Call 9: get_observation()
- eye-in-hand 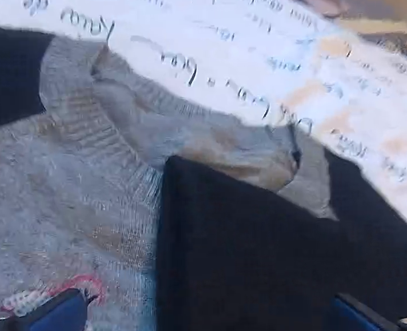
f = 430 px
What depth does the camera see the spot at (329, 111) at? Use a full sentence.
The camera depth at the spot at (329, 111) is 0.35 m.

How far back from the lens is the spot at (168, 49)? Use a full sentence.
Relative to the camera, the spot at (168, 49) sits at a depth of 0.28 m.

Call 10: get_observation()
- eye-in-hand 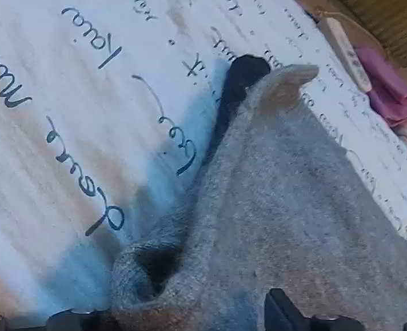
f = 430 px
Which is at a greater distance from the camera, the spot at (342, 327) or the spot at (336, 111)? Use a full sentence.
As for the spot at (342, 327) and the spot at (336, 111), the farther away is the spot at (336, 111).

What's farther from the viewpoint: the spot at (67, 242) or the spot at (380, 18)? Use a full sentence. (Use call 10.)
When the spot at (67, 242) and the spot at (380, 18) are compared by camera distance, the farther is the spot at (380, 18).

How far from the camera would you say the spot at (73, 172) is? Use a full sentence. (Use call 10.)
The z-distance from the camera to the spot at (73, 172) is 0.15 m.

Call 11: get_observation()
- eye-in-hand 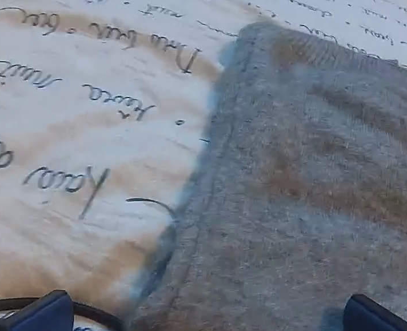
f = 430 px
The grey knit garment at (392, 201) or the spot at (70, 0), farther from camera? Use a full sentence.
Between the grey knit garment at (392, 201) and the spot at (70, 0), the greater distance from the camera belongs to the spot at (70, 0).

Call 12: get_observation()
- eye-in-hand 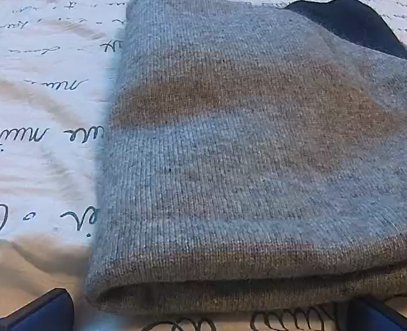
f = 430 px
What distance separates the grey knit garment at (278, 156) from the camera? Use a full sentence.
The grey knit garment at (278, 156) lies at roughly 0.17 m from the camera.

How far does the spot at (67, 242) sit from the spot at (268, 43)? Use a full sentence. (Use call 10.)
The vector from the spot at (268, 43) to the spot at (67, 242) has a length of 0.30 m.

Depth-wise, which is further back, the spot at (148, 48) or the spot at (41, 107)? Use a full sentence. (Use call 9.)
Between the spot at (148, 48) and the spot at (41, 107), the one lying at greater depth is the spot at (148, 48).

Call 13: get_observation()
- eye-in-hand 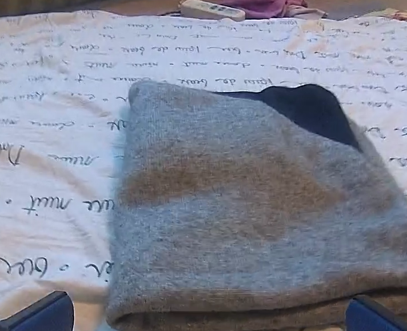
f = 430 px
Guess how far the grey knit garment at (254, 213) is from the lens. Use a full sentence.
The distance from the camera to the grey knit garment at (254, 213) is 0.26 m.

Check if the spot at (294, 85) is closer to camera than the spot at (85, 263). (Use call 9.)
Nope.

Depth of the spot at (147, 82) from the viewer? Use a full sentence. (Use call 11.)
The spot at (147, 82) has a depth from the camera of 0.25 m.

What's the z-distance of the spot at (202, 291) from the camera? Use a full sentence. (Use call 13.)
The z-distance from the camera to the spot at (202, 291) is 0.20 m.

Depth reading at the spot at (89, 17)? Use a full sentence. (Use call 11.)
From the lens, the spot at (89, 17) is about 0.30 m away.

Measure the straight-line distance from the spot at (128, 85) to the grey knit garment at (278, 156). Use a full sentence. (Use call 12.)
The grey knit garment at (278, 156) lies at a distance from the spot at (128, 85) of about 0.08 m.

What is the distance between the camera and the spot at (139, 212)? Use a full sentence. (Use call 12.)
The image puts the spot at (139, 212) at a depth of 0.13 m.

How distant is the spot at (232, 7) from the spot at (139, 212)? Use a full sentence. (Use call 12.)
The distance from the spot at (139, 212) to the spot at (232, 7) is 0.19 m.

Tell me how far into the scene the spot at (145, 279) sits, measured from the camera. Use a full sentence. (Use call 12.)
The distance from the camera to the spot at (145, 279) is 0.12 m.

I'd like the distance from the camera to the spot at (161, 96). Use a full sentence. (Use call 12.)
Looking through the camera, the spot at (161, 96) is about 0.19 m away.

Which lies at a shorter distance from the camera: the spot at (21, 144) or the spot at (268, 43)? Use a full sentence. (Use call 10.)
Comparing how far the spot at (21, 144) and the spot at (268, 43) are from the camera, the nearer is the spot at (21, 144).

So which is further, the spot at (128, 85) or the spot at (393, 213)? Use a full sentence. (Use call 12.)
Of the pair the spot at (128, 85) and the spot at (393, 213), the one farther out is the spot at (128, 85).

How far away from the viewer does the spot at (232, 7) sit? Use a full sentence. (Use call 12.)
The distance from the camera to the spot at (232, 7) is 0.27 m.

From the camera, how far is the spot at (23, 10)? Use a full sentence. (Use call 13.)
The z-distance from the camera to the spot at (23, 10) is 1.04 m.

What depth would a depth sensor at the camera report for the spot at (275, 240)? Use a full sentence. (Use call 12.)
The spot at (275, 240) lies at roughly 0.13 m from the camera.

